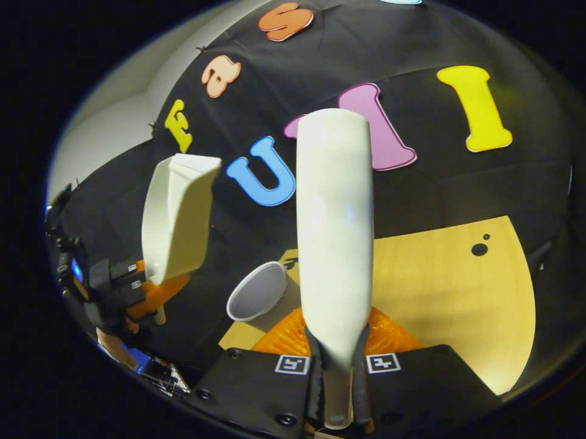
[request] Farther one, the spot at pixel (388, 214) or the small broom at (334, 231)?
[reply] The spot at pixel (388, 214).
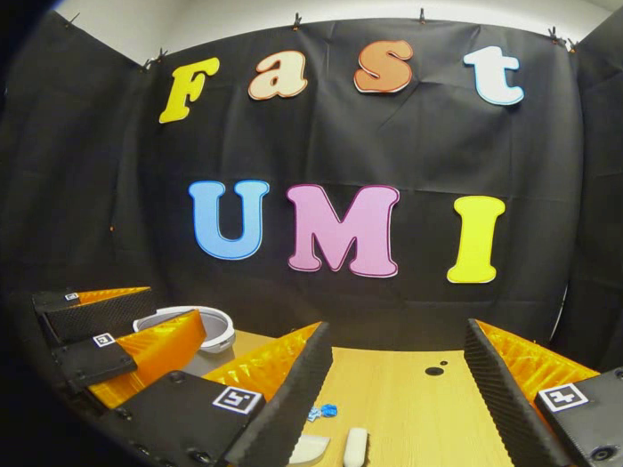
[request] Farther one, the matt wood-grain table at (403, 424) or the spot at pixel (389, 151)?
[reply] The spot at pixel (389, 151).
